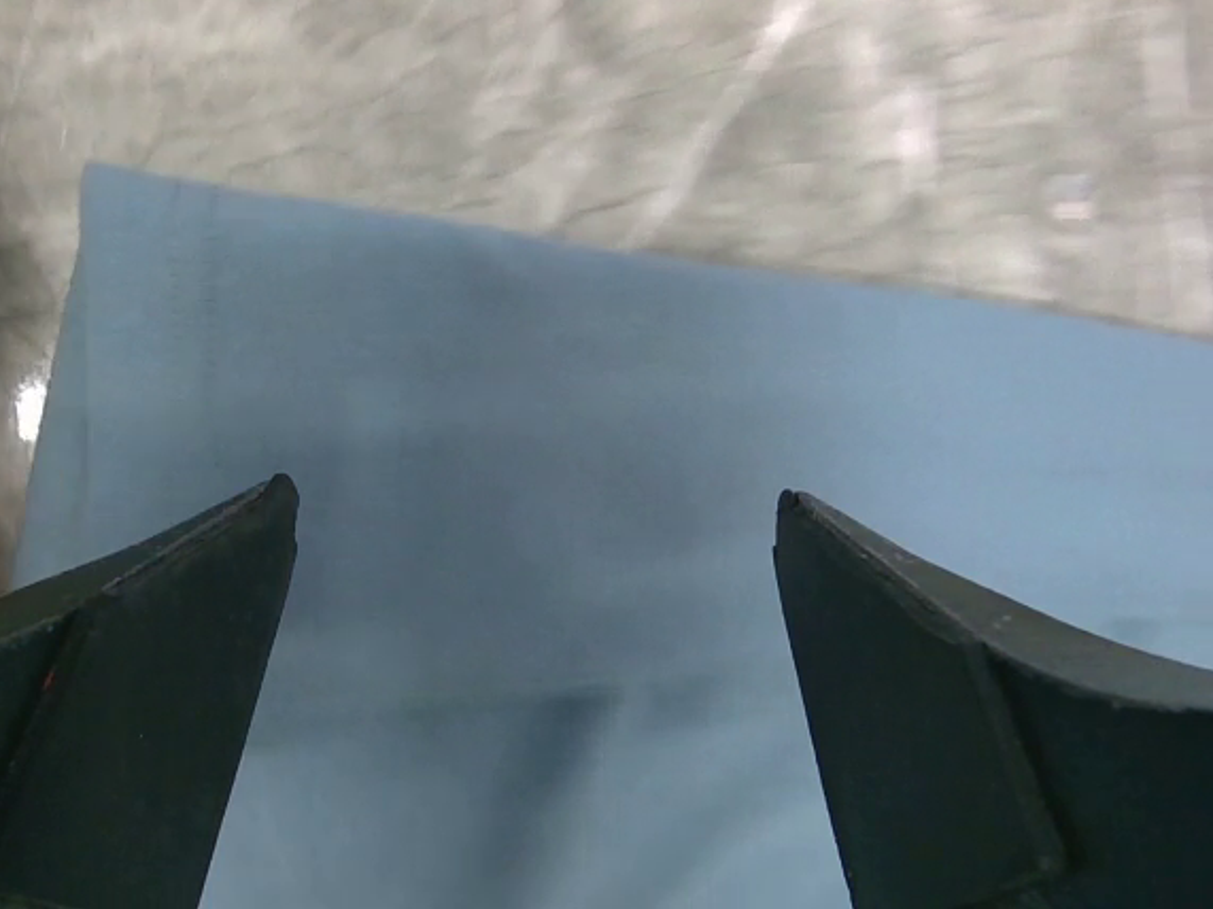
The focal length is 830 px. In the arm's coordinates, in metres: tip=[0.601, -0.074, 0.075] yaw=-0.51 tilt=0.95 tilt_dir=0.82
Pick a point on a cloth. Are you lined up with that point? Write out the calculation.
Cloth: pixel (530, 704)
Where the gripper would land, going straight down: (474, 486)
Error right in the image: about 0.014 m
Error up in the image: about -0.054 m
Image right, in the arm's axes = (cos(yaw), sin(yaw)) = (cos(-0.51), sin(-0.51)) = (0.873, -0.488)
Image up, in the arm's axes = (-sin(yaw), cos(yaw)) = (0.488, 0.873)
Move = error right * image right + error up * image up = 0.014 * (0.873, -0.488) + (-0.054) * (0.488, 0.873) = (-0.014, -0.054) m
Target = tip + move = (0.601, -0.074) + (-0.014, -0.054) = (0.587, -0.128) m
Distance to move = sqrt((-0.014)^2 + (-0.054)^2) = 0.056 m
Lined up (within 0.02 m)? 0.056 >= 0.02, so no
